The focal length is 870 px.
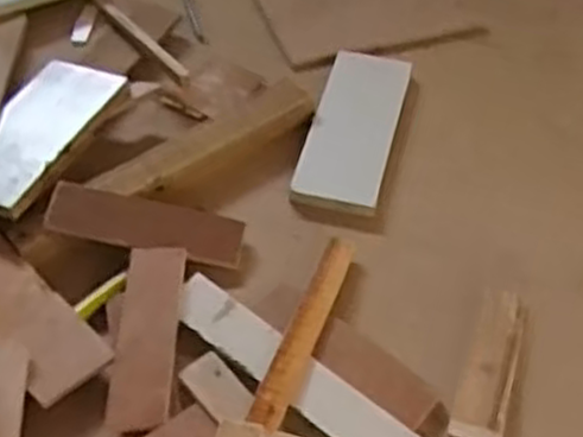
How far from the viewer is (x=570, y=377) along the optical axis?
0.833 m

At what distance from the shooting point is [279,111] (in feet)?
3.296

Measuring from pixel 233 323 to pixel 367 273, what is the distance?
0.487 ft

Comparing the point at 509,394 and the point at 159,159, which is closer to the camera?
the point at 509,394

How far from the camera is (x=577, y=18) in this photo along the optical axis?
118.3 centimetres

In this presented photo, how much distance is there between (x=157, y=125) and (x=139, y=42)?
127 millimetres

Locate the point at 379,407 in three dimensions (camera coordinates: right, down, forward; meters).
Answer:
(0.078, 0.169, 0.776)

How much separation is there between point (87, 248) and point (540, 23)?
2.268 feet

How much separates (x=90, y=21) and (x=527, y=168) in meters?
0.561

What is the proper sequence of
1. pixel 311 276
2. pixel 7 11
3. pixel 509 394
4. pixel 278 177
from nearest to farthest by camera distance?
pixel 509 394, pixel 311 276, pixel 278 177, pixel 7 11

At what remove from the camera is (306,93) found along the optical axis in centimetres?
105.5

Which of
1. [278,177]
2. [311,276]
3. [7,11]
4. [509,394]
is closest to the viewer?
[509,394]

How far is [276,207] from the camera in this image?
0.940m

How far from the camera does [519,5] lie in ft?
3.961

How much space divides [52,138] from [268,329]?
1.023ft

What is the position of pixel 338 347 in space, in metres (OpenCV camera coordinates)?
(0.045, 0.121, 0.820)

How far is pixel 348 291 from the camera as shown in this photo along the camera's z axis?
867 mm

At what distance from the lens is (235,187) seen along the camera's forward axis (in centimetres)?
95.6

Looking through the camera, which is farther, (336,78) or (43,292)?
(336,78)

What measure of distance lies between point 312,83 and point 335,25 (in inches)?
4.77

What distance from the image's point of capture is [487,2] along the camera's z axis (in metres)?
1.207

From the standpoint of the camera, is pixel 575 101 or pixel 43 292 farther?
pixel 575 101

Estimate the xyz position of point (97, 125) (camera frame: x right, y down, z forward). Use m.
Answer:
(-0.211, -0.102, 0.972)
